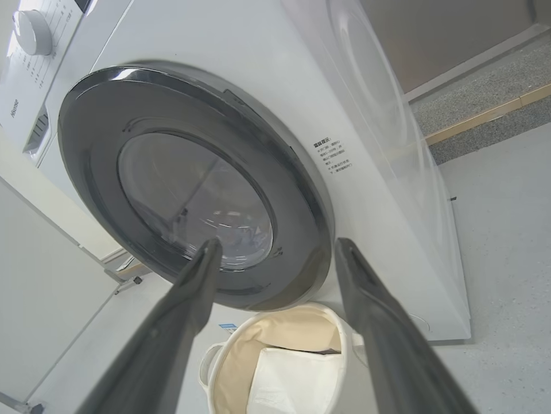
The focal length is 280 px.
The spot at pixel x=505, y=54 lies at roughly 37 inches from the camera.
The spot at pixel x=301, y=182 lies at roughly 13 inches from the camera.
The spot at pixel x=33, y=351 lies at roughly 53 inches from the camera.
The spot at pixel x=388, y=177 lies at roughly 14 inches from the camera.
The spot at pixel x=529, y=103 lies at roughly 30 inches from the camera.
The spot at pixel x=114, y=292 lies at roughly 67 inches from the camera.
